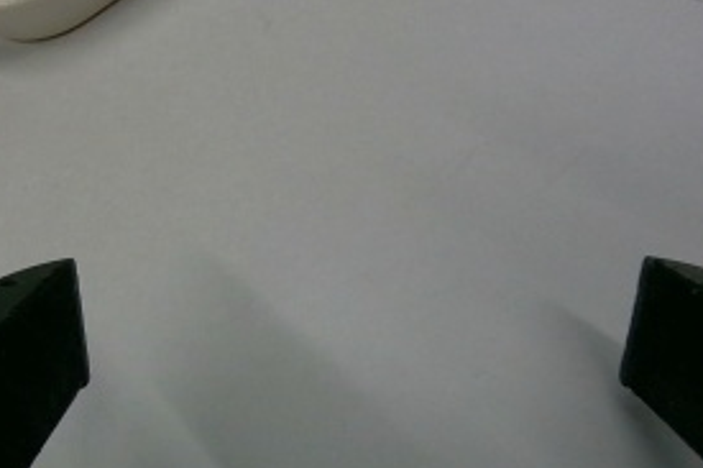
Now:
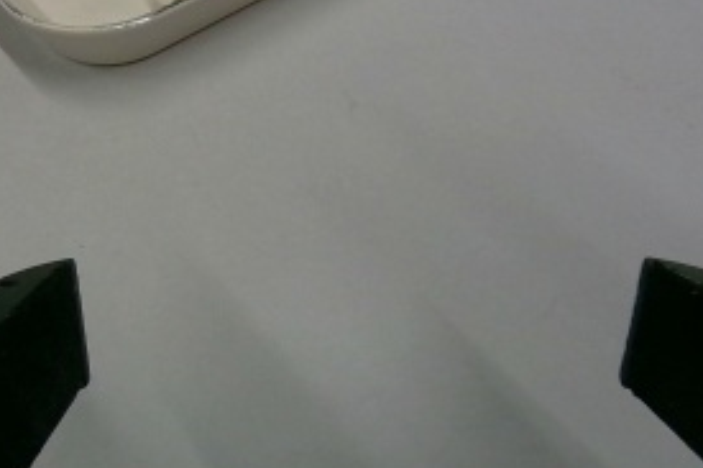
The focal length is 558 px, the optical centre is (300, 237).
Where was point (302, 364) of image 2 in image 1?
[221, 248]
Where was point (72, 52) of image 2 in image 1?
[11, 30]
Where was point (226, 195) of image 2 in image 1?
[152, 121]
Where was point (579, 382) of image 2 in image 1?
[500, 219]
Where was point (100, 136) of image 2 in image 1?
[42, 96]
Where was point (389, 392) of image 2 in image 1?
[305, 259]
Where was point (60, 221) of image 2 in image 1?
[7, 170]
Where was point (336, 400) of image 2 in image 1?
[253, 273]
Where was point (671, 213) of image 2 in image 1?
[599, 50]
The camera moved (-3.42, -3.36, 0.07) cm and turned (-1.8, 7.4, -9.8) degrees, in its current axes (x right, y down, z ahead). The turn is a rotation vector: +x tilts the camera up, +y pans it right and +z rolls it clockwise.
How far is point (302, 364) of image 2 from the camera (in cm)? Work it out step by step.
Match in image 1: (221, 248)
Lens distortion: small
Corrected for the turn = (221, 248) rotated by (1.8, -7.4, 9.8) degrees = (147, 210)
Parallax in x = 147 - 302 = -155 px
Pixels from centre = 147 - 300 = -153 px
Depth = (focal length * move right - pixels from centre * move ahead) / parallax = (558 * (-3.42) - (-153) * 0.07) / (-155) = (-1908.36 - (-10.71)) / (-155) = -1897.65 / (-155) = 12.2 cm
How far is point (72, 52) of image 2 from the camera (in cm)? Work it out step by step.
Match in image 1: (11, 30)
Lens distortion: small
Corrected for the turn = (11, 30) rotated by (1.8, -7.4, 9.8) degrees = (-46, -64)
Parallax in x = -46 - 72 = -118 px
Pixels from centre = -46 - 300 = -346 px
Depth = (focal length * move right - pixels from centre * move ahead) / parallax = (558 * (-3.42) - (-346) * 0.07) / (-118) = (-1908.36 - (-24.22)) / (-118) = -1884.14 / (-118) = 16.0 cm
